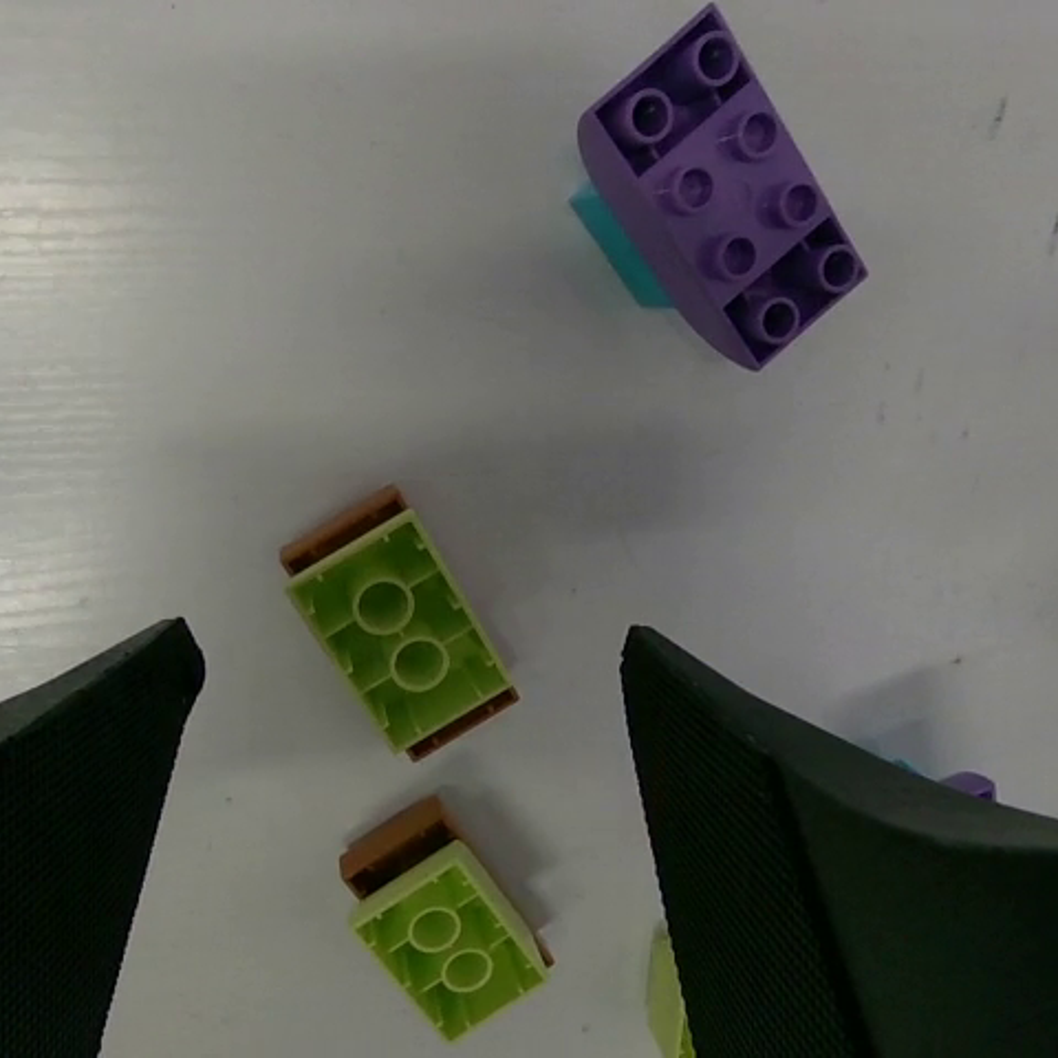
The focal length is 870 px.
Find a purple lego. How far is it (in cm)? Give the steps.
Location: (721, 186)
Edge pixels: (638, 69), (801, 334)
Apparent size = √((801 - 638)² + (334 - 69)²) = 311 px
Real size ≈ 6.0 cm
Distance = focal length · real size / apparent size = 870 · 6.0 / 311 = 16.8 cm
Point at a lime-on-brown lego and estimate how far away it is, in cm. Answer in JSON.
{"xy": [395, 624], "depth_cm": 18.2}
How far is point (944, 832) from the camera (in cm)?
6.4
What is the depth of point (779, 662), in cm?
24.2
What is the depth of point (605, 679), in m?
0.233
